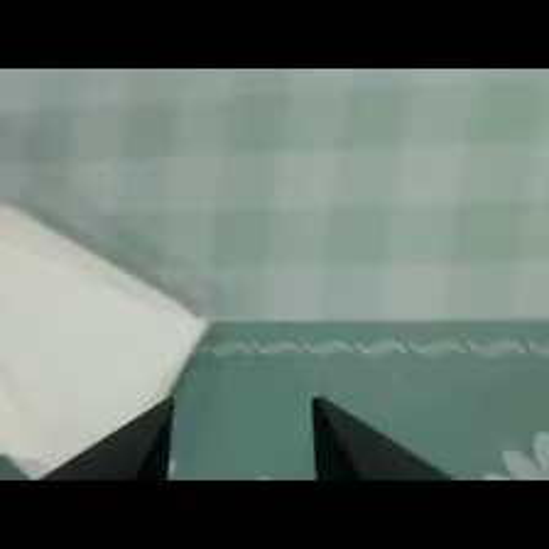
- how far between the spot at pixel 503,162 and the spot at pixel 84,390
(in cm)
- Roughly 33.3 centimeters.
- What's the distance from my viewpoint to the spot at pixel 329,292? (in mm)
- Roughly 384 millimeters.
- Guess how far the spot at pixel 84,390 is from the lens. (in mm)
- Roughly 430 millimeters.
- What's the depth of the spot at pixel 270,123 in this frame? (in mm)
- Roughly 392 millimeters.
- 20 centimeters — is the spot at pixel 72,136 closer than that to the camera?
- No.
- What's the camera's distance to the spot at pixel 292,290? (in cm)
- Roughly 39.1 centimeters.
